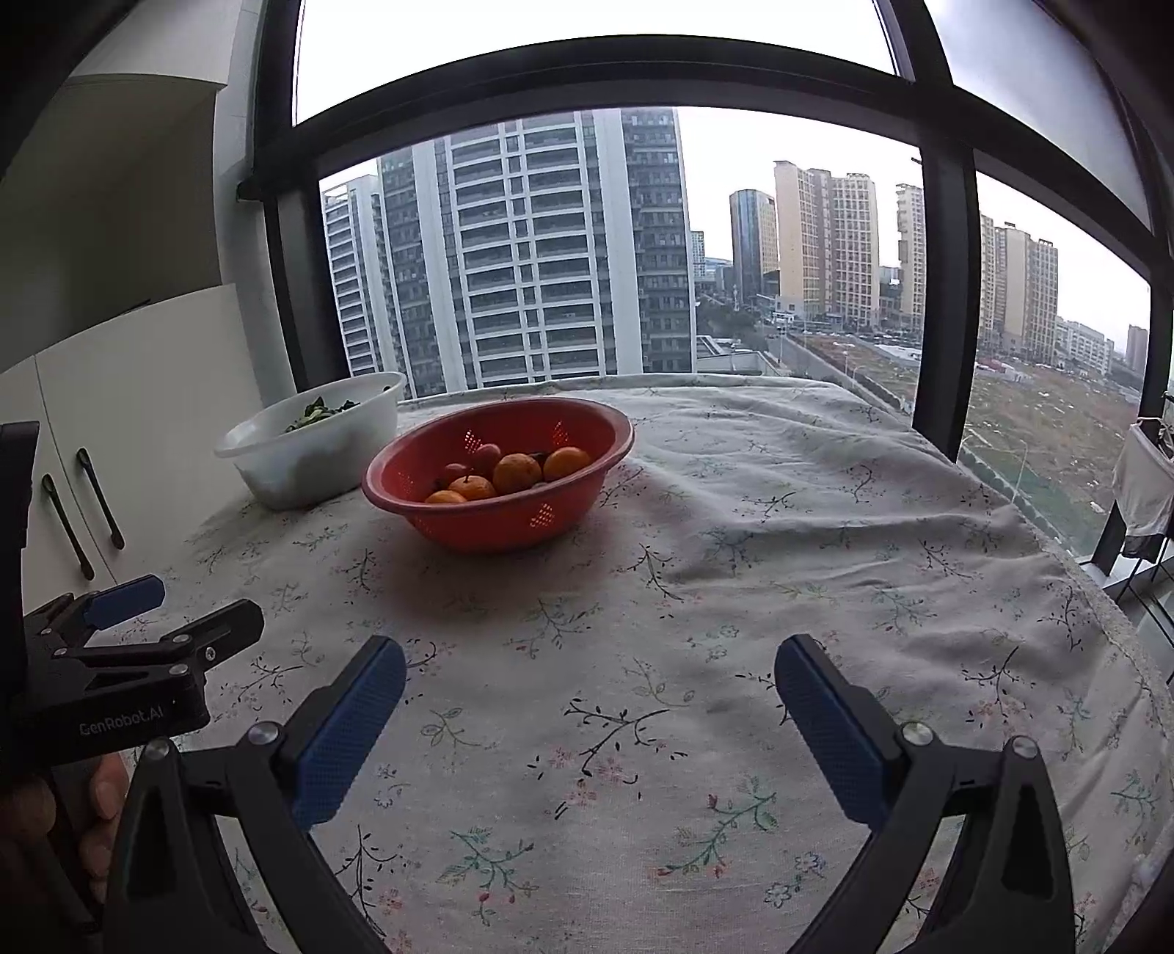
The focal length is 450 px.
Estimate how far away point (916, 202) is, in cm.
49.7
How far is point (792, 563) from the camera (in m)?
0.257
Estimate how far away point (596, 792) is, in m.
0.147
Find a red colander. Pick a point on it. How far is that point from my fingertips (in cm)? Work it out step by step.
Where the fingertips would meet: at (593, 633), depth ~ 12.9 cm
Red colander: at (513, 525), depth ~ 26.3 cm
Ahead = object depth - fingertip depth = 26.3 - 12.9 = 13.4 cm
Right of the fingertips ~ -4.6 cm
Down from the fingertips ~ -2.7 cm
Distance = sqrt(ahead**2 + right**2 + down**2) = sqrt(13.4**2 + (-4.6)**2 + (-2.7)**2) = 14.4 cm
